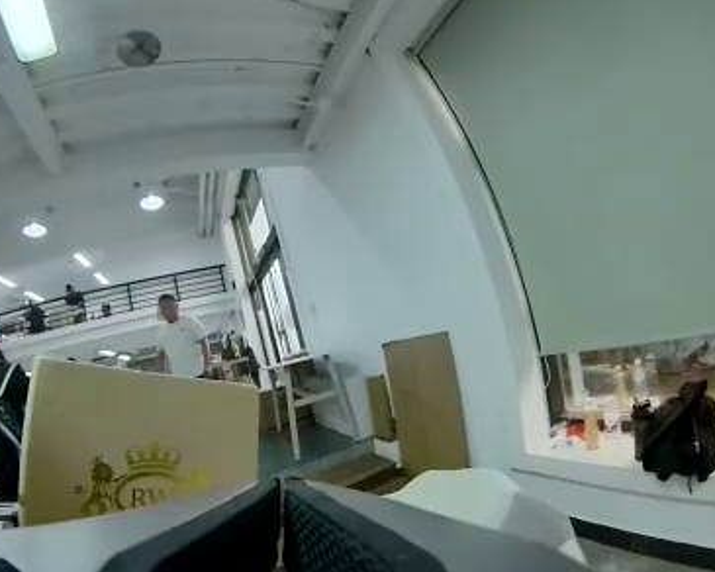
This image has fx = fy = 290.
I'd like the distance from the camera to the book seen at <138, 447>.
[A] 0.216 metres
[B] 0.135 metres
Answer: [B]
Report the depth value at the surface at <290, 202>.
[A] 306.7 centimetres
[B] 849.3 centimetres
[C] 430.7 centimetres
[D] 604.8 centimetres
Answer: [A]
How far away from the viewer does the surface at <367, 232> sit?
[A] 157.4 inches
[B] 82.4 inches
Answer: [B]
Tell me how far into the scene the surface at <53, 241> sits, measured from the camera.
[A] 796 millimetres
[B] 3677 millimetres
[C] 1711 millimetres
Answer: [B]
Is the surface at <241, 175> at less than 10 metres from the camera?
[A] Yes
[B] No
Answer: [A]
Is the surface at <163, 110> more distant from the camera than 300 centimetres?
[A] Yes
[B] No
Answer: [B]
